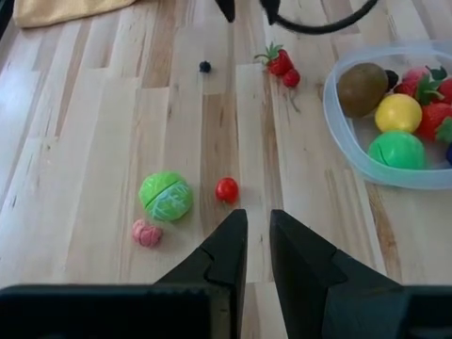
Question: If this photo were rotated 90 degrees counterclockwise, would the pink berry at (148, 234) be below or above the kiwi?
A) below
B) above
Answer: A

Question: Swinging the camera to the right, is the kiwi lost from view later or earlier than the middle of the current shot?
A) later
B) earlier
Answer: A

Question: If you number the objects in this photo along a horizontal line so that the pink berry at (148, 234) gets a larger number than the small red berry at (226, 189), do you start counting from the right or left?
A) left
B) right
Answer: B

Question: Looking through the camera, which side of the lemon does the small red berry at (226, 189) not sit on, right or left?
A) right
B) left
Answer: A

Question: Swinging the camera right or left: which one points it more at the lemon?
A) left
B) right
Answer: B

